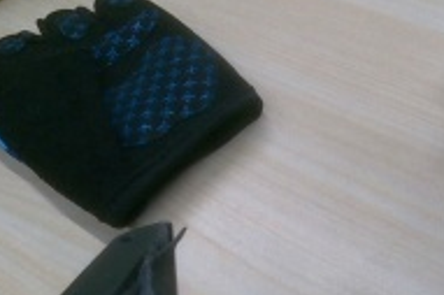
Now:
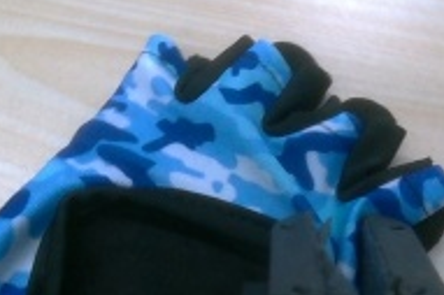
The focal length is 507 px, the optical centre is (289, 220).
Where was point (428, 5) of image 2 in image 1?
out of view
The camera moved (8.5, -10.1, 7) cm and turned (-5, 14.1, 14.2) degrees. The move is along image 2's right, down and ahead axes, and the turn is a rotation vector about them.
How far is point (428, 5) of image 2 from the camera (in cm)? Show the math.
In image 1: out of view, so can't triangulate
Depth ≈ 15.3 cm
